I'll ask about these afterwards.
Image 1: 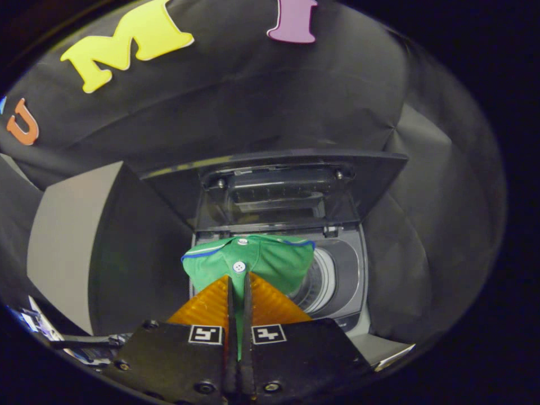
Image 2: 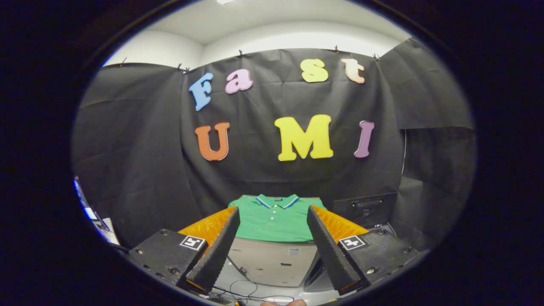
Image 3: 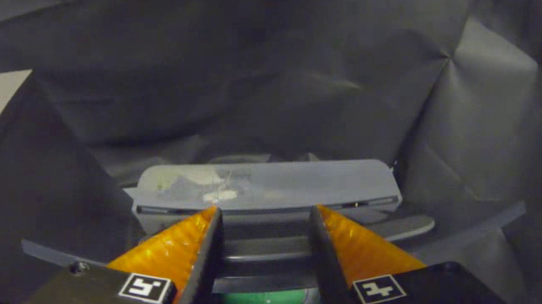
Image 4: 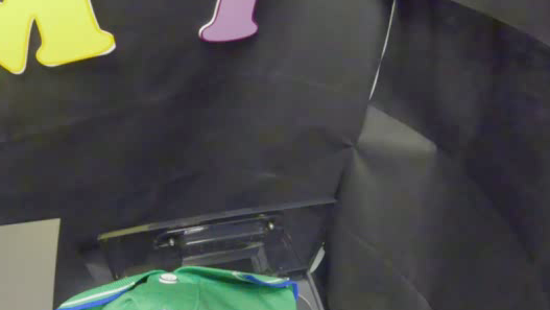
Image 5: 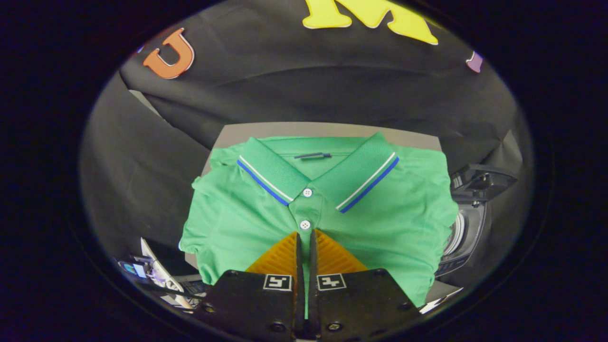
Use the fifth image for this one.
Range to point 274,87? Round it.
47 cm
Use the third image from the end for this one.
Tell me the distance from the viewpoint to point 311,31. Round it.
55 cm
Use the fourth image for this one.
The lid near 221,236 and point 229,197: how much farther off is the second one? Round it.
59 cm
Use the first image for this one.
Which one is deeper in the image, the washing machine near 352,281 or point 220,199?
the washing machine near 352,281
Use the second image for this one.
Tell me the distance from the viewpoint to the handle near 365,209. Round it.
48 cm
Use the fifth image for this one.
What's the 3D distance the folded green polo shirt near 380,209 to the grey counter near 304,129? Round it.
14 cm
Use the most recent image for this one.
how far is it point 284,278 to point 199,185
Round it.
19 cm
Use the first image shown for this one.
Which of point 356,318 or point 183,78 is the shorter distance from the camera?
point 356,318
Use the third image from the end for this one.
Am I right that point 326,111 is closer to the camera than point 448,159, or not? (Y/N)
N
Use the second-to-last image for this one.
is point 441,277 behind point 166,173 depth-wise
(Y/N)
N
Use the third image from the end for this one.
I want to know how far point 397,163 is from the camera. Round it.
77 cm
